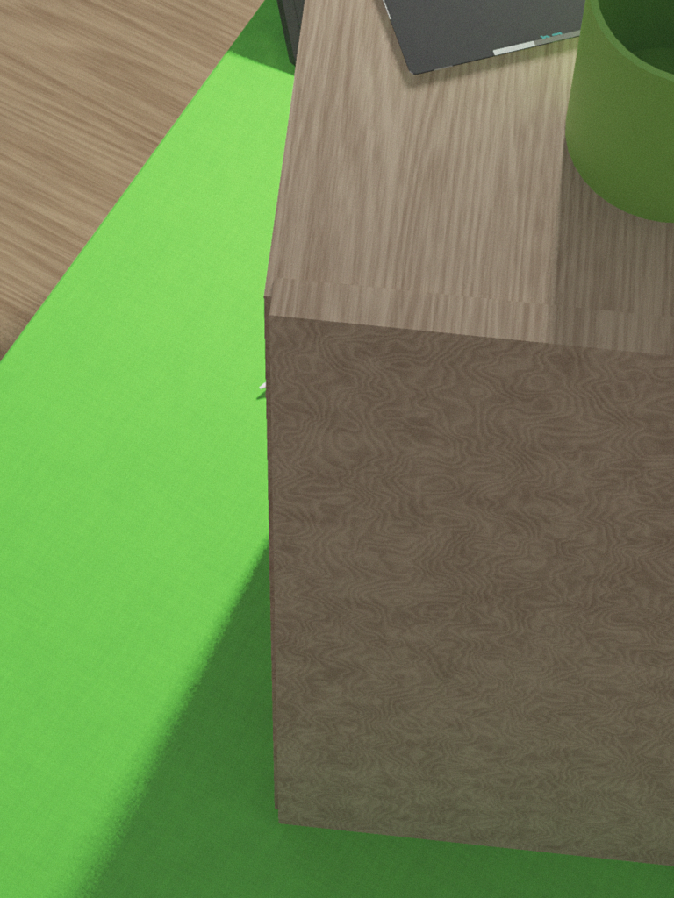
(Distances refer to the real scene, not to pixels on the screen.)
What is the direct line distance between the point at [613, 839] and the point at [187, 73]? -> Estimated: 1.31 meters.
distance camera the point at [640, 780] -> I'd estimate 1.47 meters.
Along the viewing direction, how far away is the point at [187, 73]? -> I'd estimate 2.66 meters.
